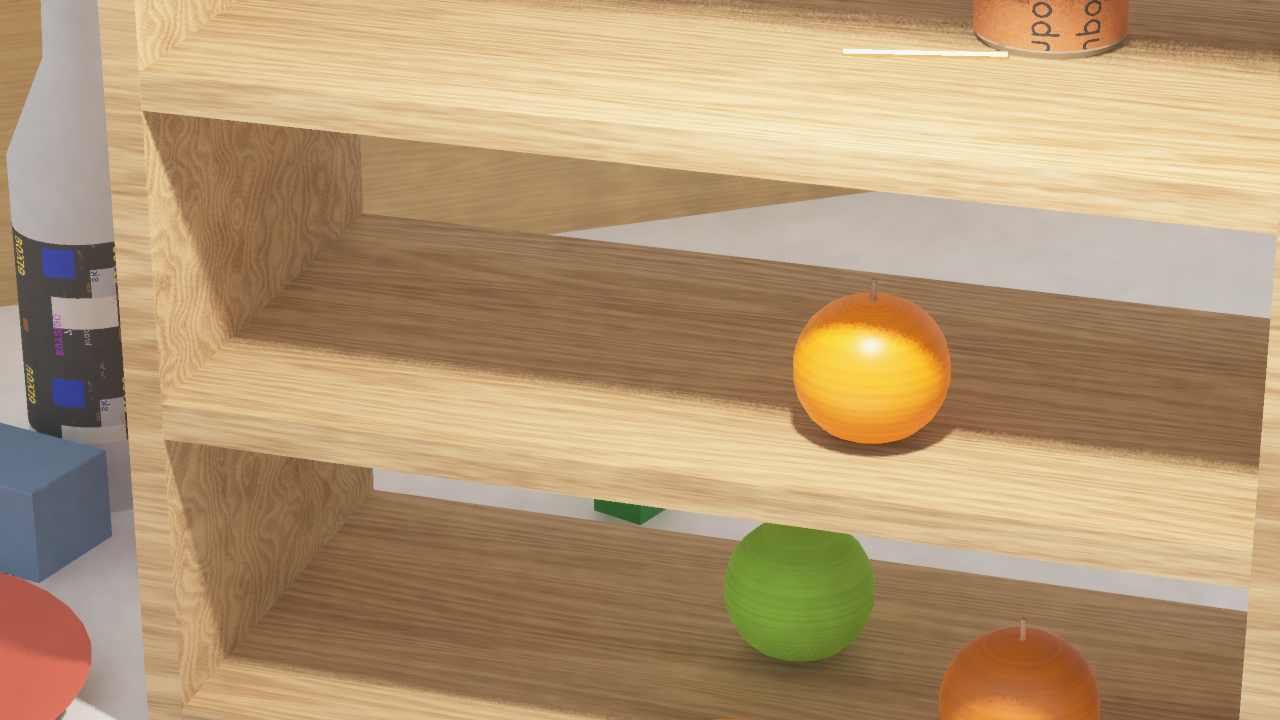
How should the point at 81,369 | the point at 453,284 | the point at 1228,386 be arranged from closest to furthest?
the point at 1228,386, the point at 453,284, the point at 81,369

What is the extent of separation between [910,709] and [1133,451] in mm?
182

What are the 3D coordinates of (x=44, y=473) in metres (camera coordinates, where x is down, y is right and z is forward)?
(0.057, -0.296, 1.708)

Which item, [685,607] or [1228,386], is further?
[685,607]

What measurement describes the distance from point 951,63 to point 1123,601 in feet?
1.099

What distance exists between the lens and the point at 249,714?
1.555 meters

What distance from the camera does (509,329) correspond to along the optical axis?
1570 millimetres

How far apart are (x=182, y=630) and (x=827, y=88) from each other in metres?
0.392

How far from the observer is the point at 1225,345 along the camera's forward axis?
5.090ft

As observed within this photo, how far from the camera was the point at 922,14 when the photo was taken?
4.926 ft

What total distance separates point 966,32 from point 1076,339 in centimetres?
16.4

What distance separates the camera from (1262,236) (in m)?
2.122

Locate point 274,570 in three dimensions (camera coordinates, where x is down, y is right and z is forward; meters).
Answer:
(0.101, -0.175, 1.647)

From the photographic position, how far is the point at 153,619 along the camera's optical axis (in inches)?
60.76

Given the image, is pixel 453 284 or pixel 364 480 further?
pixel 364 480

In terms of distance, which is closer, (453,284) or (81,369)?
(453,284)

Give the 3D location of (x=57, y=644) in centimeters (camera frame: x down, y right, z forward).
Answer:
(13.4, -27.4, 161.3)

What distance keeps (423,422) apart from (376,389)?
0.041m

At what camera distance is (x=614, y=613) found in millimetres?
1642

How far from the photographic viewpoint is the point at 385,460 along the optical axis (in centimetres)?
147.3

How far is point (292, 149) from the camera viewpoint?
5.267 feet

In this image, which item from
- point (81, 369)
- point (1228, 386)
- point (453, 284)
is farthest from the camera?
point (81, 369)

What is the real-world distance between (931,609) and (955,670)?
6.28 inches
